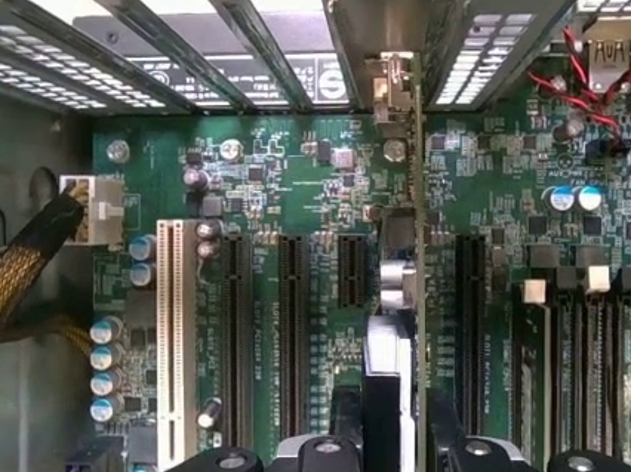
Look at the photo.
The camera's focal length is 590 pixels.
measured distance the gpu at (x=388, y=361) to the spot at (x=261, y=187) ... 0.087 meters.
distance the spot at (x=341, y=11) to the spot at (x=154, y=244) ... 0.125 meters.
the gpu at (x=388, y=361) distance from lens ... 0.144 meters.
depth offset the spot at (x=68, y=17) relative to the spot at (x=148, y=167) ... -0.093 meters.
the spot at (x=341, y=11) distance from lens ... 0.110 meters.
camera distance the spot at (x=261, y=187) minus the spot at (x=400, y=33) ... 0.085 meters.
